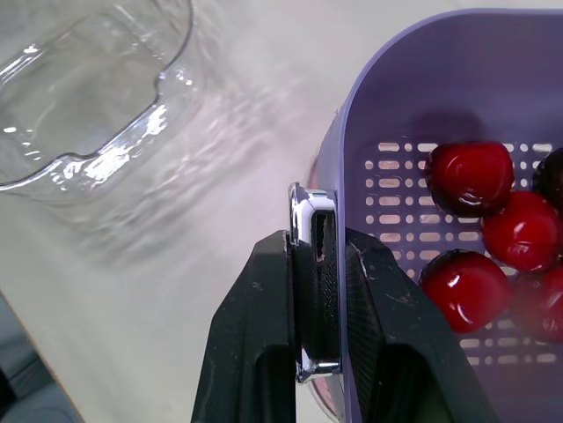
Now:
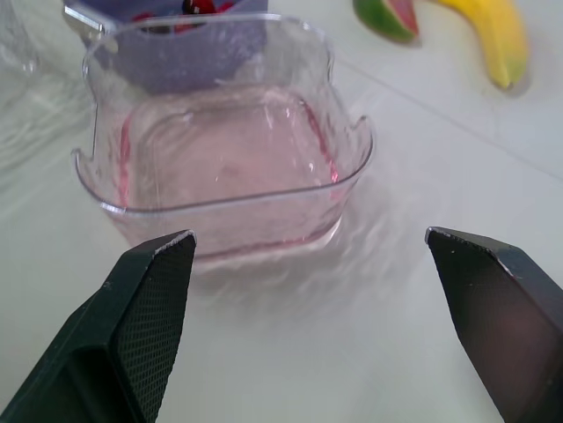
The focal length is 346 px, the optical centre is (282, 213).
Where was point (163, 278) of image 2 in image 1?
on the gripper
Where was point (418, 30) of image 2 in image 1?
out of view
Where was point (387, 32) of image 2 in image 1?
out of view
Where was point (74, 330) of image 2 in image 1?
on the gripper
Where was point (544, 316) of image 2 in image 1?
on the gripper
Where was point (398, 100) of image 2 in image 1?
out of view
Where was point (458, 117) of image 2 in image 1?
out of view
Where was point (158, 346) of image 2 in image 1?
on the gripper
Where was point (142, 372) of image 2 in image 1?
on the gripper
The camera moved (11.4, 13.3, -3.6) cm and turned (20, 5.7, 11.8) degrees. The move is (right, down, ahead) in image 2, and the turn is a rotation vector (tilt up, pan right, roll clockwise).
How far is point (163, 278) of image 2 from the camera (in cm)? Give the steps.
Same point in image 1: it moves with the camera, so can't triangulate
Depth ≈ 7.6 cm
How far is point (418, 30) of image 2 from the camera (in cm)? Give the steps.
Same point in image 1: out of view, so can't triangulate
Depth ≈ 36.0 cm
